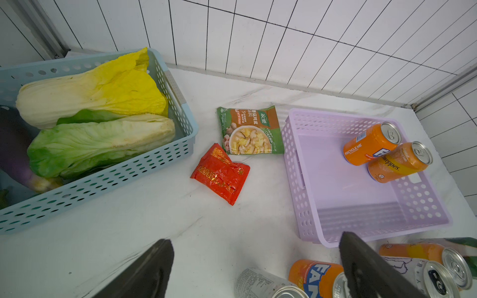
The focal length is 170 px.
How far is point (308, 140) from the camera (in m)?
0.441
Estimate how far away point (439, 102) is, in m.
0.599
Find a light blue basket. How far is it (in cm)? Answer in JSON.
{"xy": [55, 69], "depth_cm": 27.7}
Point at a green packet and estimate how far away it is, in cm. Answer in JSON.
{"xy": [250, 127], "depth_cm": 39.5}
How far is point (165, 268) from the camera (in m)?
0.085
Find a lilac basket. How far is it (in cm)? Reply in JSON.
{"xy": [340, 200], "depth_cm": 39.2}
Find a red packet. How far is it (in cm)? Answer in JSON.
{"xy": [224, 175], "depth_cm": 32.6}
